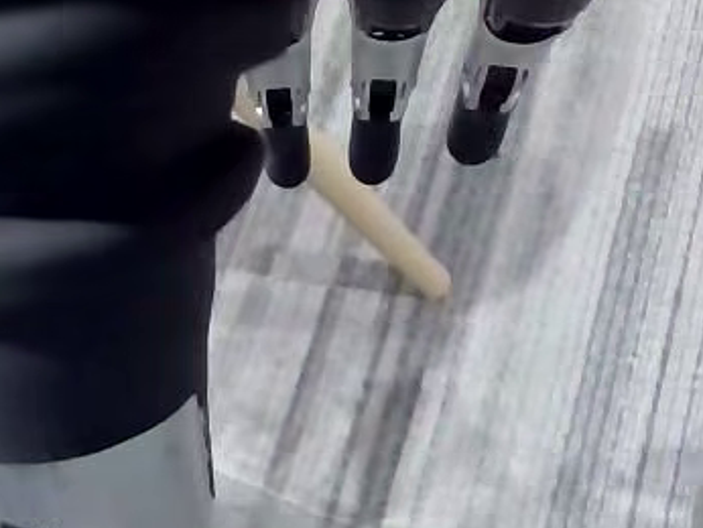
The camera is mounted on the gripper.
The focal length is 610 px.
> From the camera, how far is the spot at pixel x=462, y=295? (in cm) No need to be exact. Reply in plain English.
In this image, the depth of the spot at pixel x=462, y=295 is roughly 41 cm.
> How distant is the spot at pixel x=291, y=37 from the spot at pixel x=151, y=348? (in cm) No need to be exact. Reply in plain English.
distance from the spot at pixel x=151, y=348 to the spot at pixel x=291, y=37 is roughly 3 cm
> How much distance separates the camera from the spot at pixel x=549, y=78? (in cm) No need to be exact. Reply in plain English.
The spot at pixel x=549, y=78 lies at roughly 45 cm from the camera.
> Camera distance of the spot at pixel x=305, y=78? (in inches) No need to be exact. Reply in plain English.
The camera is separated from the spot at pixel x=305, y=78 by 6 in.
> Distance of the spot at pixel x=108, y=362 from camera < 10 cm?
yep
